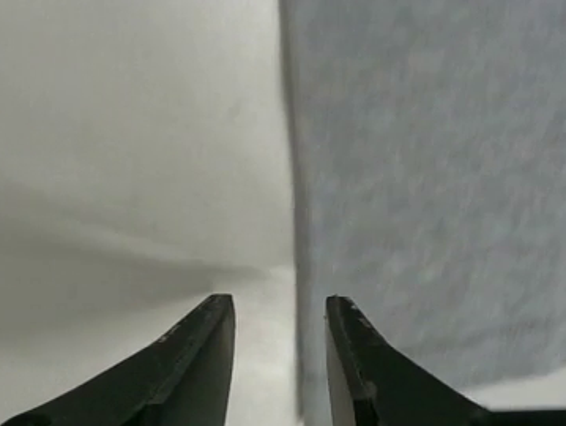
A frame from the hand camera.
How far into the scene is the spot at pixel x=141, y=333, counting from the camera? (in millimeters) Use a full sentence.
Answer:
The spot at pixel x=141, y=333 lies at roughly 160 mm from the camera.
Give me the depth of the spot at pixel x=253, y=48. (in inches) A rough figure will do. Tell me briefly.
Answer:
The spot at pixel x=253, y=48 sits 6 in from the camera.
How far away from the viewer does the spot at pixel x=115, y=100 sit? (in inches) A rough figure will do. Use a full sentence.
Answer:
The camera sees the spot at pixel x=115, y=100 at a depth of 6 in.
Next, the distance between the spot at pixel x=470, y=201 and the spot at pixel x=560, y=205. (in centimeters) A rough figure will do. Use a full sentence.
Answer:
The direct distance between the spot at pixel x=470, y=201 and the spot at pixel x=560, y=205 works out to 3 cm.
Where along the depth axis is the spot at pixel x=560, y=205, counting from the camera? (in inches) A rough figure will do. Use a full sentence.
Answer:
Looking through the camera, the spot at pixel x=560, y=205 is about 7 in away.
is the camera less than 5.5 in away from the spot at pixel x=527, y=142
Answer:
no
